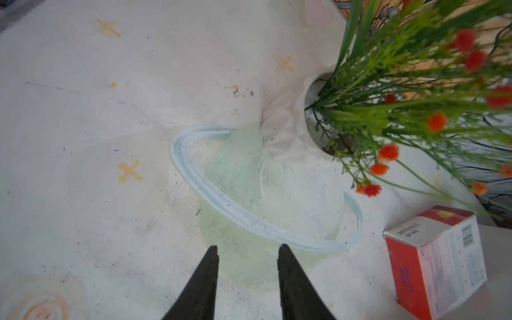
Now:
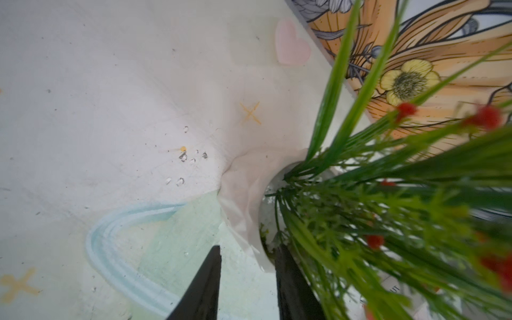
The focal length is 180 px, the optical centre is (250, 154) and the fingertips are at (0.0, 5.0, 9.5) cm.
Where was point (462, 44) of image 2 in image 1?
out of view
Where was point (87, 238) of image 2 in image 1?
[171, 145]
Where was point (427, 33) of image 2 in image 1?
out of view
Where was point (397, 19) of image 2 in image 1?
out of view
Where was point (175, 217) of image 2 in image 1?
[231, 138]
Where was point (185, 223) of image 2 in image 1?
[238, 143]
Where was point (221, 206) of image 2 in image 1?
[263, 136]
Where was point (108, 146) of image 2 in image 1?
[184, 79]
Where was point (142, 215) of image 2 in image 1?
[208, 133]
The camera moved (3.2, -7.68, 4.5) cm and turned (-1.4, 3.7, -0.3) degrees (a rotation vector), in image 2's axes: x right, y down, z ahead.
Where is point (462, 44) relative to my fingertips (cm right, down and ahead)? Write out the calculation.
In image 1: out of view, so can't triangulate
Depth ≈ 17.0 cm
Right of the camera ≈ 20.1 cm
Down from the camera ≈ -9.7 cm
Offset = (right, down, depth) - fingertips = (20.1, -9.7, 17.0) - (0.0, 5.0, 9.5) = (20.1, -14.7, 7.5) cm
Would closing now pinch that exact spot? no
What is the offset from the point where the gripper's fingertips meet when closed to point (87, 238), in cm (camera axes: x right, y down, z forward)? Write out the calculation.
In image 1: (171, 145)
Lens distortion: small
With the camera's turn undone = (171, 145) rotated by (1.4, -3.7, 0.3) degrees = (157, 140)
Disparity in y = 140 - 238 = -98 px
Pixels from centre = 140 - 154 = -14 px
Depth = (focal length * move down - pixels from centre * move ahead) / disparity = (180 * (-7.68) - (-14) * 4.5) / (-98) = (-1382.4 - (-63)) / (-98) = -1319.4 / (-98) = 13.5 cm
Right of the camera ≈ -12.3 cm
Down from the camera ≈ 5.9 cm
Offset = (right, down, depth) - fingertips = (-12.3, 5.9, 13.5) - (0.0, 5.0, 9.5) = (-12.3, 0.9, 4.0) cm
Would closing now pinch that exact spot? no
